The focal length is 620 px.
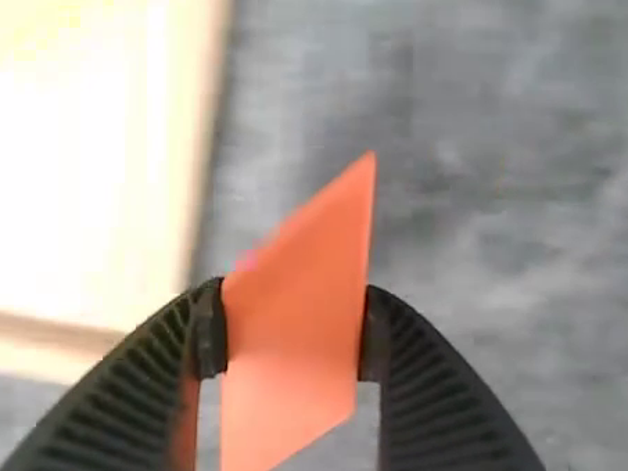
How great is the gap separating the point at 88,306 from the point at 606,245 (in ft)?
0.419

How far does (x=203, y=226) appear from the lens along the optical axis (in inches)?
5.95

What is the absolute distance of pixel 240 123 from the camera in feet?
0.464

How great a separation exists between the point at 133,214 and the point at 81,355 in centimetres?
3.7

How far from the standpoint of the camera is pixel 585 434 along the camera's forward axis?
174mm

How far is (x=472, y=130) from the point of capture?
0.142m

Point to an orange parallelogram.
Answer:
(300, 288)

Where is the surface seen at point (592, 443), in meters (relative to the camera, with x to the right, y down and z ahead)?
(0.076, 0.057, 0.175)

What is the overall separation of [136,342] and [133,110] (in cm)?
5.6

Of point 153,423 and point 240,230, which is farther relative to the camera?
point 240,230

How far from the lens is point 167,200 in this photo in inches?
5.42

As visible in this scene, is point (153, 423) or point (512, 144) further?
point (512, 144)

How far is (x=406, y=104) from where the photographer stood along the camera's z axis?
140mm

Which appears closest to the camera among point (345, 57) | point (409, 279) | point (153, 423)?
point (153, 423)

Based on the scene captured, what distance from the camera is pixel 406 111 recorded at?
140 mm

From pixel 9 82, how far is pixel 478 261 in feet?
0.376

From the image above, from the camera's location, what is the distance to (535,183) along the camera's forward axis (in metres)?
0.146

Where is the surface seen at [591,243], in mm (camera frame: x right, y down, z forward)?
(67, 2, 152)
